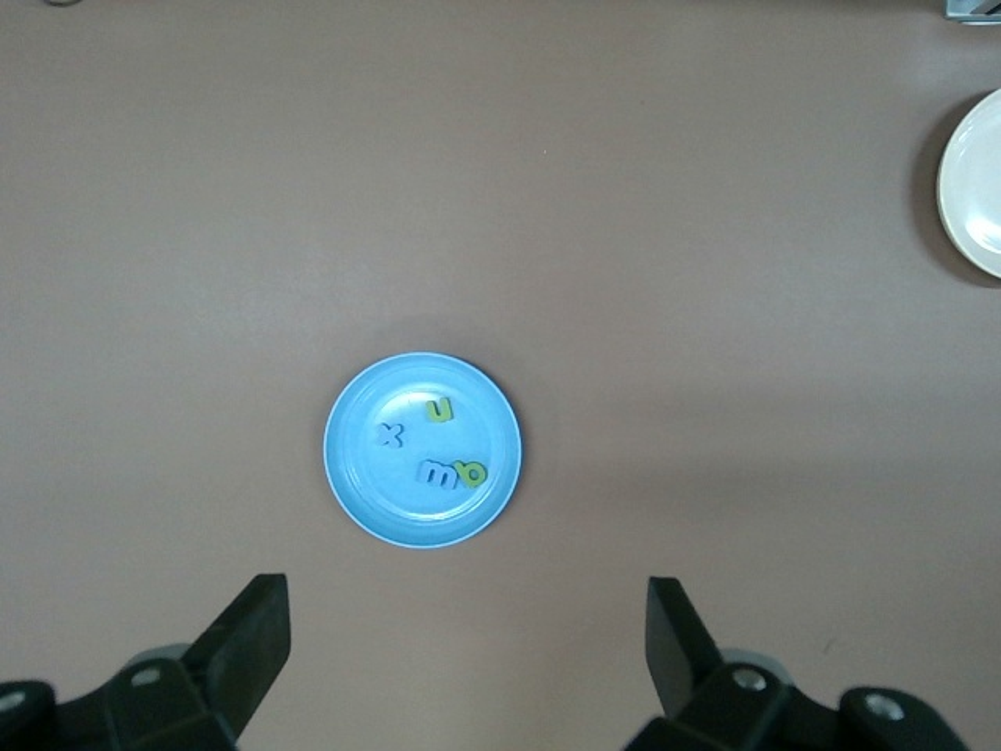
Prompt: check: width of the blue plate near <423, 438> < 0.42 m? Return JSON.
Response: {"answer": true}

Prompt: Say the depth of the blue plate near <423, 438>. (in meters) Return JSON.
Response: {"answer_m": 0.630}

